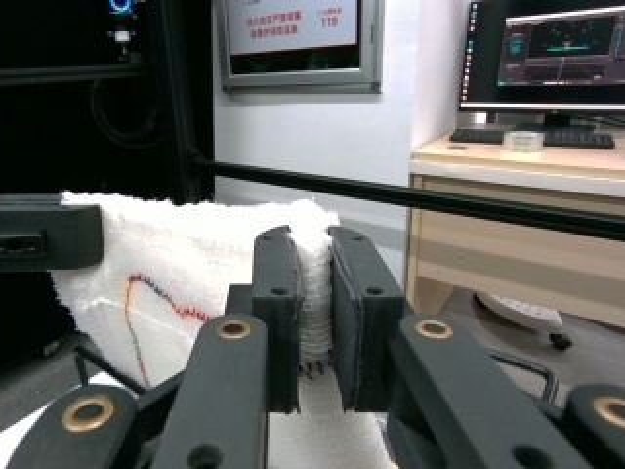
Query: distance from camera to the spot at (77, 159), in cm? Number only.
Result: 127.2
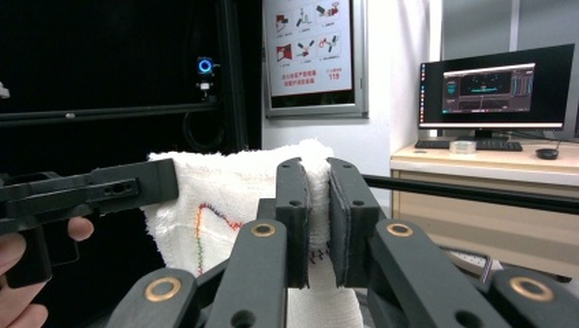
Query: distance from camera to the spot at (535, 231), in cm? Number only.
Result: 109.7
